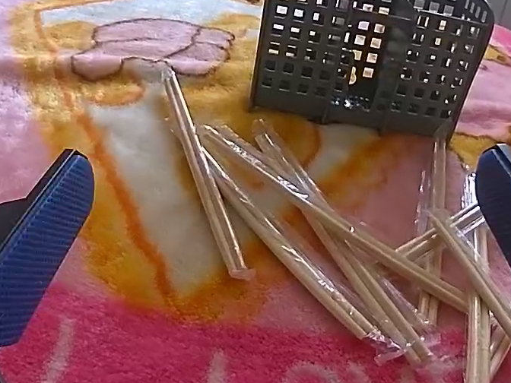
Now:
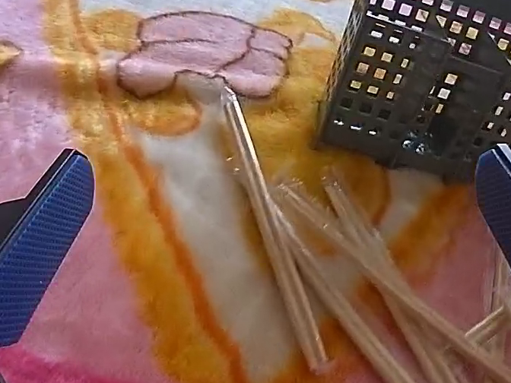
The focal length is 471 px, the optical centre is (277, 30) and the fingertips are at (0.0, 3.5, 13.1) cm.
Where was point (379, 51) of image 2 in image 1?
[290, 11]
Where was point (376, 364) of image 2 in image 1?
[301, 278]
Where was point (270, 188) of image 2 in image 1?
[201, 137]
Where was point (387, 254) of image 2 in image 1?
[315, 187]
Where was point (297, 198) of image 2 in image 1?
[228, 144]
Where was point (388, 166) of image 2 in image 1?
[320, 122]
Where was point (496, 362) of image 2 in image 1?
[432, 277]
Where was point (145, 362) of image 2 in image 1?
[77, 268]
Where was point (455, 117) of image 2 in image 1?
[380, 74]
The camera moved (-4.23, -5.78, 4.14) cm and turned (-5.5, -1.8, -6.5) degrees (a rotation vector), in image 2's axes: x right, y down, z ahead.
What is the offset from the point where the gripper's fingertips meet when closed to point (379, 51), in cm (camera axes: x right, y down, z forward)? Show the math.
Match in image 1: (290, 11)
Lens distortion: small
With the camera's turn undone = (290, 11) rotated by (5.5, 1.8, 6.5) degrees = (310, -32)
Disparity in y = -32 - 51 = -83 px
Pixels from centre = -32 - 30 = -62 px
Depth = (focal length * move down - pixels from centre * move ahead) / disparity = (471 * (-5.78) - (-62) * 4.14) / (-83) = (-2722.38 - (-256.68)) / (-83) = -2465.7 / (-83) = 29.7 cm
Right of the camera = (x - centre x) * depth / focal length = (379 - 277) * 29.7 / 471 = 6.4 cm
Down from the camera = (y - centre y) * depth / focal length = (51 - 30) * 29.7 / 471 = 1.3 cm
Offset = (right, down, depth) - fingertips = (6.4, 1.3, 29.7) - (0.0, 3.5, 13.1) = (6.4, -2.2, 16.6) cm
Between the fingers? no
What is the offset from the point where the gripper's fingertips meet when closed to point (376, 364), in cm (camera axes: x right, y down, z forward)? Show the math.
Match in image 1: (301, 278)
Lens distortion: too large to triangulate
Depth: about 17.9 cm
Right of the camera: about 4.7 cm
Down from the camera: about 15.9 cm
Offset = (right, down, depth) - fingertips = (4.7, 15.9, 17.9) - (0.0, 3.5, 13.1) = (4.7, 12.4, 4.8) cm
Between the fingers? no
